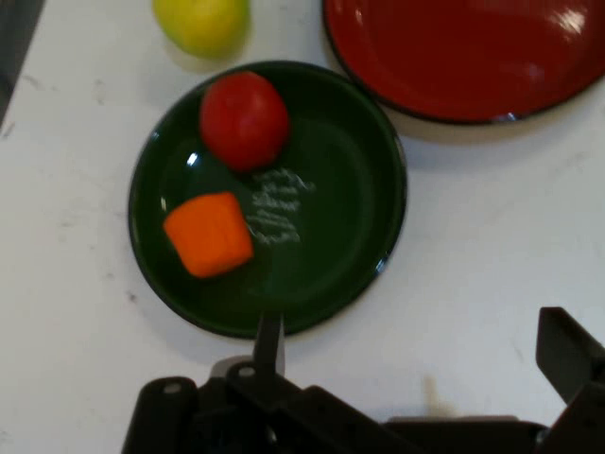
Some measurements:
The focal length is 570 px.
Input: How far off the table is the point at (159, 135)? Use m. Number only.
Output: 0.028
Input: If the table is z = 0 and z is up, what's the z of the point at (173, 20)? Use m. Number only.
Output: 0.062
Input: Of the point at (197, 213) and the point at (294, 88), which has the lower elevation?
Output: point at (294, 88)
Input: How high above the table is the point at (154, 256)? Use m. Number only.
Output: 0.020
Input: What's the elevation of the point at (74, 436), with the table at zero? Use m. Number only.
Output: 0.000
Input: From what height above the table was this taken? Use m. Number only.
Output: 0.428
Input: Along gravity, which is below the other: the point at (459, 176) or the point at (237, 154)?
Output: point at (459, 176)
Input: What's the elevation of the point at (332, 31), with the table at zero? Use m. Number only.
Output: 0.036
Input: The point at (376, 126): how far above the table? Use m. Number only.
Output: 0.027
